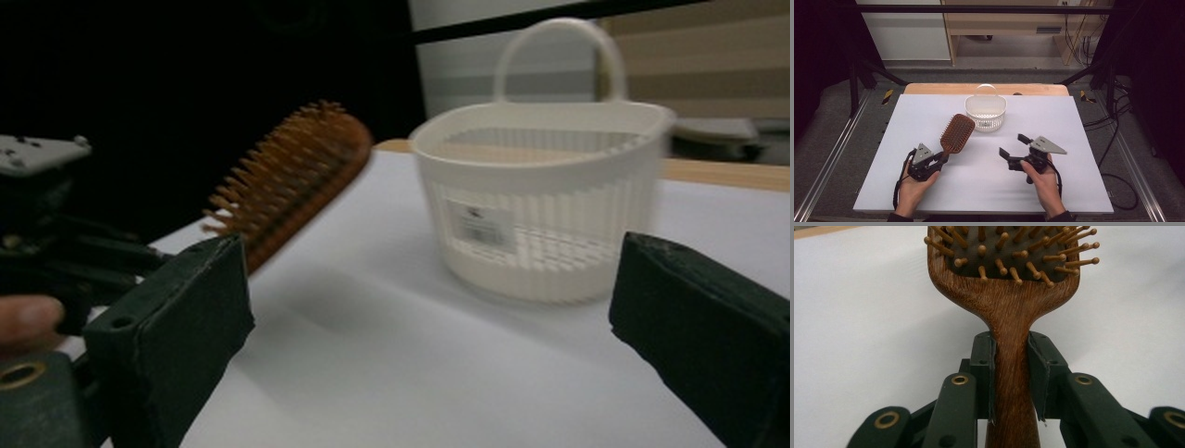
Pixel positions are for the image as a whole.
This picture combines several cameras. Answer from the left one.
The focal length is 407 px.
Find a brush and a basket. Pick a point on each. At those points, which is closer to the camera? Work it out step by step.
Brush: pixel (292, 176), depth: about 23.6 cm
Basket: pixel (545, 186), depth: about 21.2 cm
Comparison: 21.2 < 23.6
Closer: basket
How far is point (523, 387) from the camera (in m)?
0.21
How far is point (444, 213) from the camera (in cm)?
26.7
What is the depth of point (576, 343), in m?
0.23
